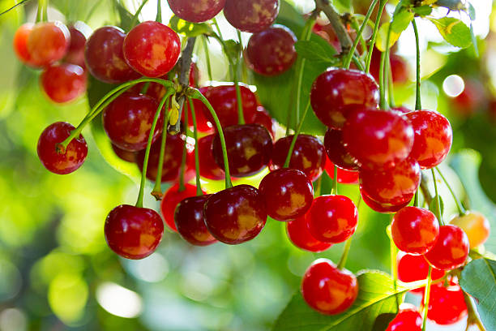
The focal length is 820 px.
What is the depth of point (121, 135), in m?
0.309
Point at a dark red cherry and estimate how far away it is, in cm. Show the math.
Location: (342, 95)
Edges: (312, 106), (376, 83)
Apparent span = √((376 - 312)² + (106 - 83)²) = 68 px
Actual span ≈ 2.2 cm
Distance = focal length × actual span / apparent span = 820 × 2.2 / 68 = 26.5 cm
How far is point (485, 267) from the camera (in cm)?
32.9
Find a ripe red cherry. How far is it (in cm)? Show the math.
Location: (378, 138)
Edges: (343, 130), (412, 145)
Apparent span = √((412 - 343)² + (145 - 130)²) = 71 px
Actual span ≈ 2.1 cm
Distance = focal length × actual span / apparent span = 820 × 2.1 / 71 = 24.3 cm
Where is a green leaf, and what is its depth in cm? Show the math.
Location: (454, 32)
Edges: (429, 19), (471, 44)
Apparent span = √((471 - 429)² + (44 - 19)²) = 49 px
Actual span ≈ 1.8 cm
Distance = focal length × actual span / apparent span = 820 × 1.8 / 49 = 30.1 cm
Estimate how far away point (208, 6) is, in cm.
29.1
